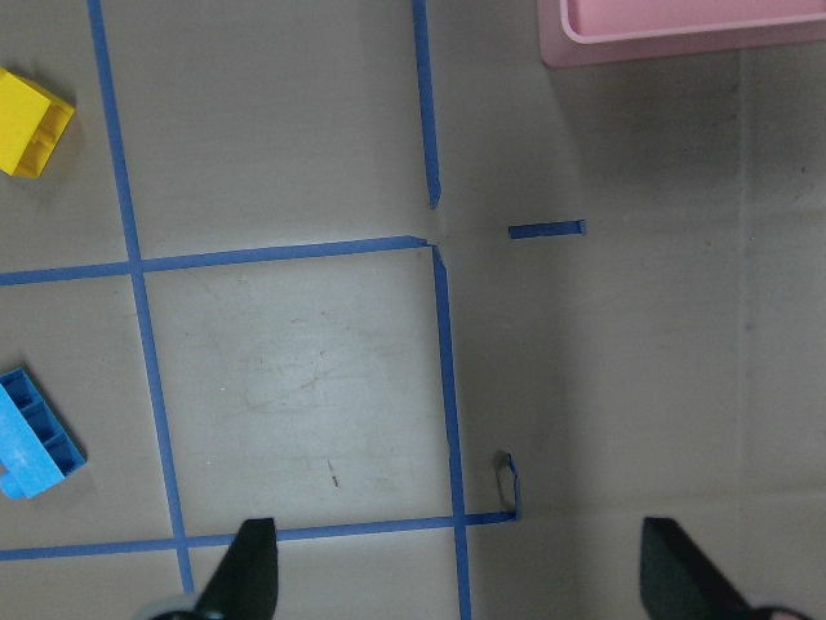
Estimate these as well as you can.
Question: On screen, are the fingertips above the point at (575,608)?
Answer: Yes.

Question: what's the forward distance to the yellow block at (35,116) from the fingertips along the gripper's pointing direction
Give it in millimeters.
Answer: About 285 mm.

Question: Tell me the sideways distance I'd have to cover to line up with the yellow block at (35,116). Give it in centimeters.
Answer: Best guess: 28.7 cm to the left.

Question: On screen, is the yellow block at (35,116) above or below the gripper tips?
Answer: In the camera image, the yellow block at (35,116) is above the gripper tips.

